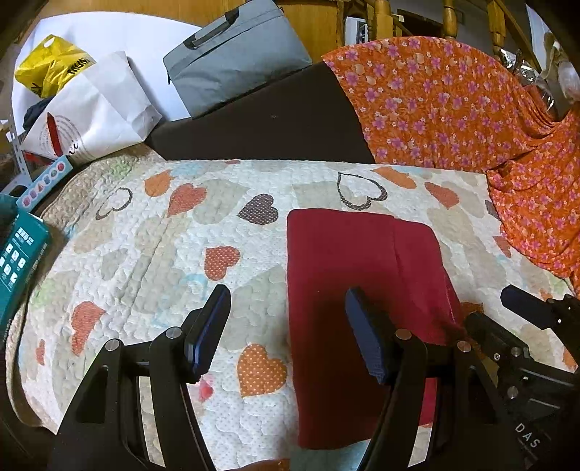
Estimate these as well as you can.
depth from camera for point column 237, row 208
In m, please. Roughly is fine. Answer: I'd say 0.40 m.
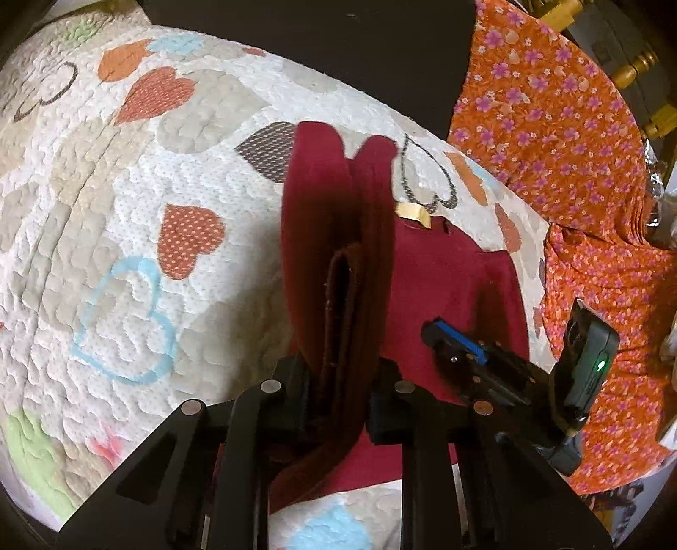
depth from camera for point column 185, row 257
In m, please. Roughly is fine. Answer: I'd say 0.18 m.
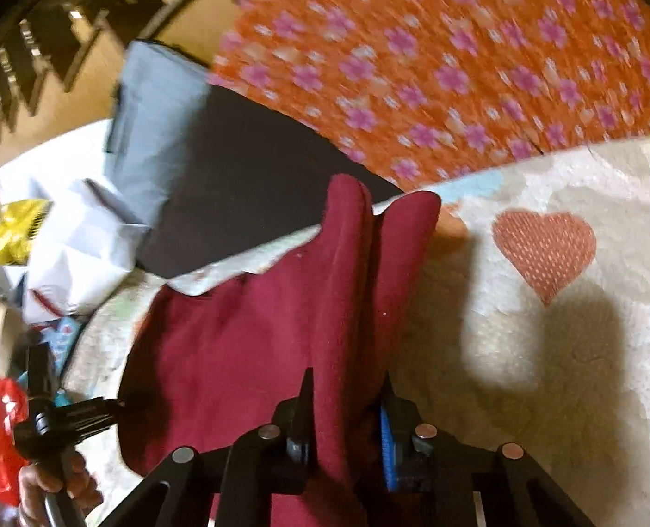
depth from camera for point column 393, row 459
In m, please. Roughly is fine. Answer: I'd say 0.06 m.
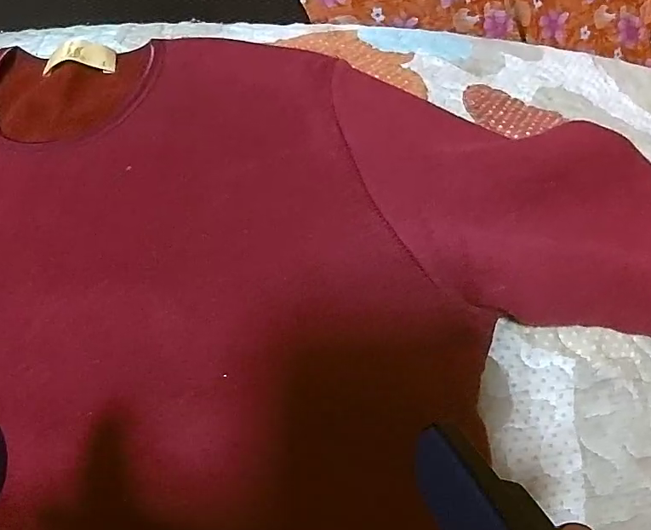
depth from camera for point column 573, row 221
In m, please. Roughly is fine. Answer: I'd say 0.24 m.
